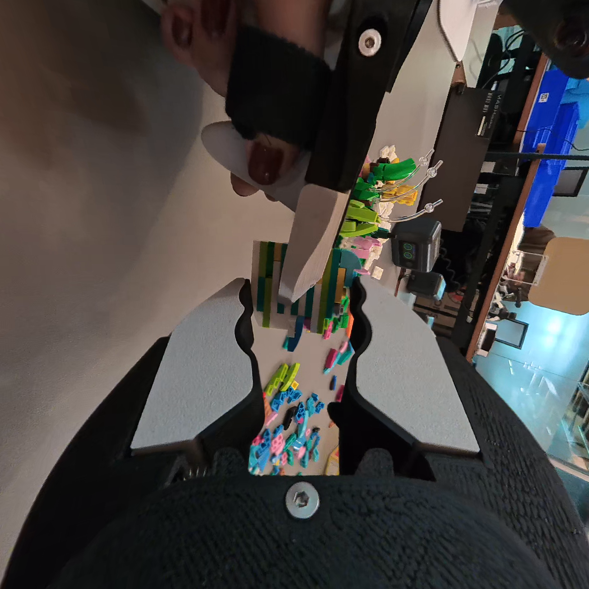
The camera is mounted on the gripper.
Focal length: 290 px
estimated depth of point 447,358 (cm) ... 8
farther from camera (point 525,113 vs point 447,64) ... point 525,113
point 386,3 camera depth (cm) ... 7
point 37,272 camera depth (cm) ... 12
